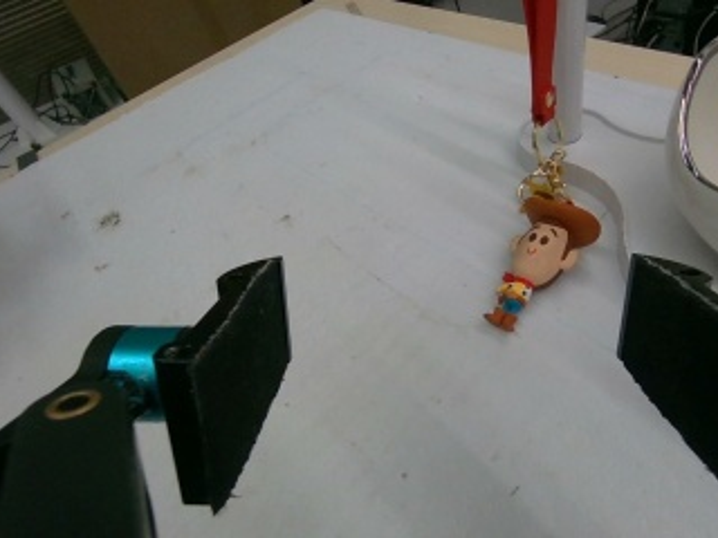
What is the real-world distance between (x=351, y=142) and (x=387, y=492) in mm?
260

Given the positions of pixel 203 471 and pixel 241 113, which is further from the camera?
pixel 241 113

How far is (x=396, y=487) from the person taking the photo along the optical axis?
195mm

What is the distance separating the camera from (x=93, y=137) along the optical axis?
0.512 meters

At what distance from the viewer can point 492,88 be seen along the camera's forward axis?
373 mm

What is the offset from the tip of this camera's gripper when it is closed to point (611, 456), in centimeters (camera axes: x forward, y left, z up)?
(6.7, -7.8, -6.6)

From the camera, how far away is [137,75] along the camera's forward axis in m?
1.740

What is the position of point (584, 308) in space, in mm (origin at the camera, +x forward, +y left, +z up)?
(224, -108, -19)

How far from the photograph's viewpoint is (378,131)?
1.234ft

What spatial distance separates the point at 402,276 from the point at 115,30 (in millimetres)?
1777

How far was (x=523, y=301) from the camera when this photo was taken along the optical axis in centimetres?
22.7

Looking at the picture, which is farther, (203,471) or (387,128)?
(387,128)

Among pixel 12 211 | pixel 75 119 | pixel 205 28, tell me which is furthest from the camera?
pixel 75 119

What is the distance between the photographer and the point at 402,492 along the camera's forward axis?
0.193m

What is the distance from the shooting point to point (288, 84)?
1.563 feet

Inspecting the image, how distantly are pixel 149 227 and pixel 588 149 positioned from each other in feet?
1.011

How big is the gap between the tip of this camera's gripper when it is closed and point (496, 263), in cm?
15.6

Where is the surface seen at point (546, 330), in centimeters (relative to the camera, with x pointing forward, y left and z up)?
(22.2, -8.8, -2.9)

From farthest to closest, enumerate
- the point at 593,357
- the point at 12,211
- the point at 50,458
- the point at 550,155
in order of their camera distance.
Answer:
the point at 12,211, the point at 550,155, the point at 593,357, the point at 50,458

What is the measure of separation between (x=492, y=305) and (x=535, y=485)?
87mm

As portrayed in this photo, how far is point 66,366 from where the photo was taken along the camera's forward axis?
0.974 feet

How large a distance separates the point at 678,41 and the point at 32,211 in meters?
1.576

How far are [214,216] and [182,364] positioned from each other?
1.003ft

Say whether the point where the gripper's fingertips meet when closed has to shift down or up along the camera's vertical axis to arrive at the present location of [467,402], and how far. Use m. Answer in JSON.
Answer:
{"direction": "down", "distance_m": 0.052}

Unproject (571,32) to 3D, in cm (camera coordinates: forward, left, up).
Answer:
(24.3, -11.0, 12.3)

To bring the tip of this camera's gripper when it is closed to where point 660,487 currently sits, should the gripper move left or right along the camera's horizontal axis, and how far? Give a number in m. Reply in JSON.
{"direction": "right", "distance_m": 0.090}

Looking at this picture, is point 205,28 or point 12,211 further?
point 205,28
